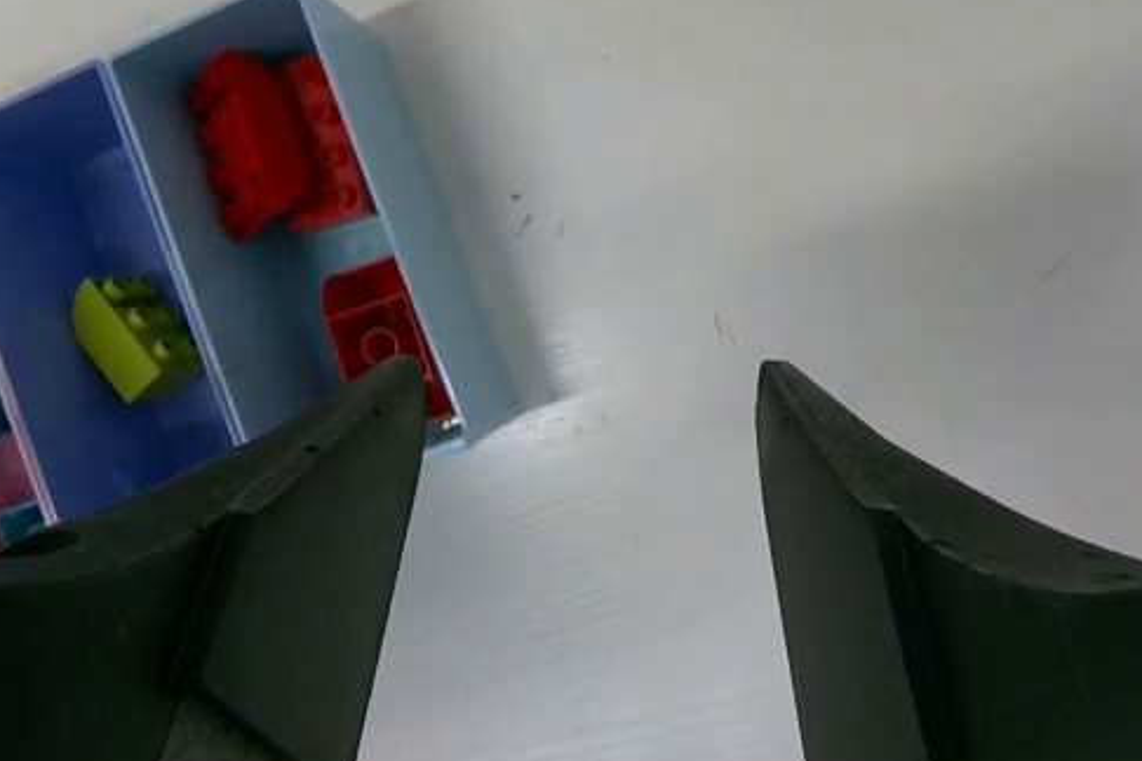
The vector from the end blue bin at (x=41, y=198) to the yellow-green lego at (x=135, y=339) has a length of 0.071 metres.
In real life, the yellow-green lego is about 0.052 metres long.
